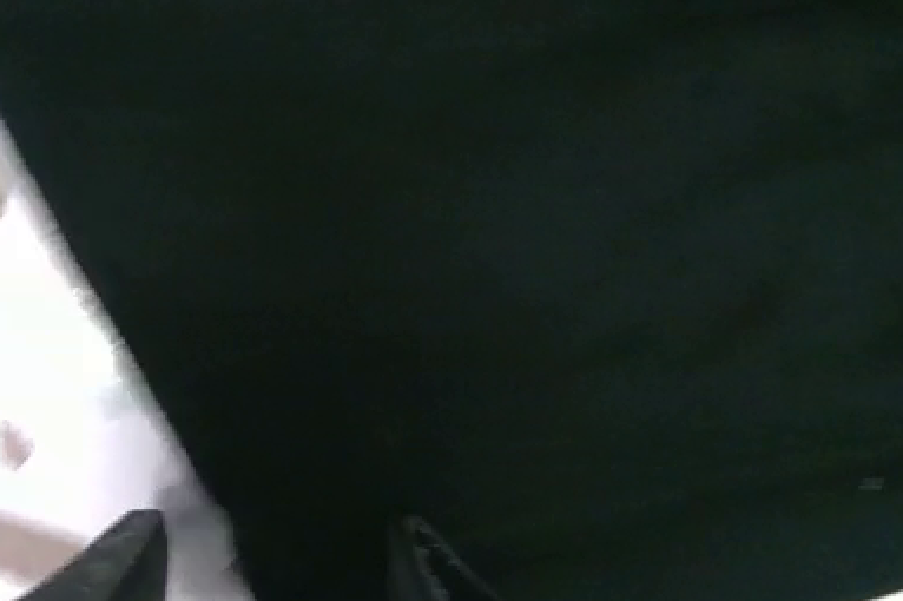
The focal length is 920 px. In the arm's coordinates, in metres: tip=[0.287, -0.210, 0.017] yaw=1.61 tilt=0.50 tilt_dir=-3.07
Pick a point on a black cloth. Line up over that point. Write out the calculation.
Black cloth: pixel (562, 182)
Spot straight below the gripper: (274, 520)
Offset right in the picture ≈ 0.042 m
Offset up in the picture ≈ 0.055 m
Picture right, in the arm's axes = (cos(yaw), sin(yaw)) = (cos(1.61), sin(1.61)) = (-0.039, 0.999)
Picture up, in the arm's axes = (-sin(yaw), cos(yaw)) = (-0.999, -0.039)
Move = offset right · picture right + offset up · picture up = 0.042 · (-0.039, 0.999) + 0.055 · (-0.999, -0.039) = (-0.057, 0.040) m
New position = tip + move = (0.287, -0.210) + (-0.057, 0.040) = (0.230, -0.170) m
Distance to move = √((-0.057)² + 0.040²) = 0.070 m
Lined up already (within 0.02 m)? 0.070 ≥ 0.02, so no
